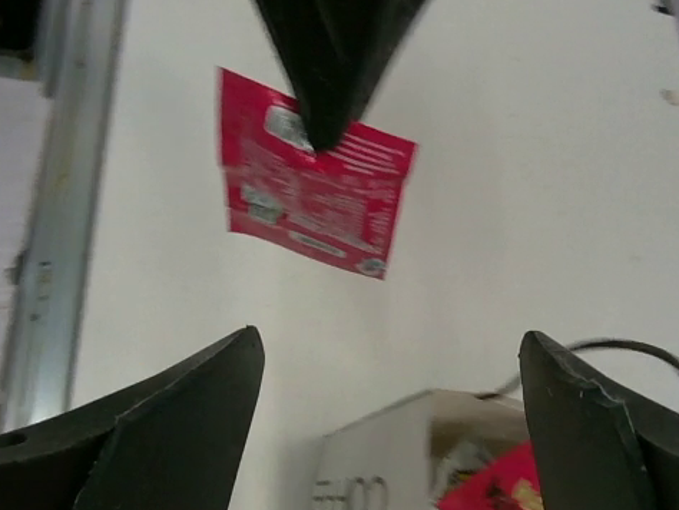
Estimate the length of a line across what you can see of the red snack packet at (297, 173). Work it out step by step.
Real size ≈ 8.3 cm
Edges: (221, 147), (397, 208)
Size in the image = √((397 - 221)² + (208 - 147)²) = 186 px
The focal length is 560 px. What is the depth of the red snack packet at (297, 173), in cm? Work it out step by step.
Distance from the camera = focal length × real size / size in the image = 560 × 8.3 / 186 = 25.0 cm
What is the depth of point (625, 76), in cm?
72.3
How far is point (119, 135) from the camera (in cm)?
46.5
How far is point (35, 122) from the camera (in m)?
0.442
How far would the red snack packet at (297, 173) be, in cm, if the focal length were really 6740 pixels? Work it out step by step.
Distance from the camera = focal length × real size / size in the image = 6740 × 8.3 / 186 = 300.8 cm
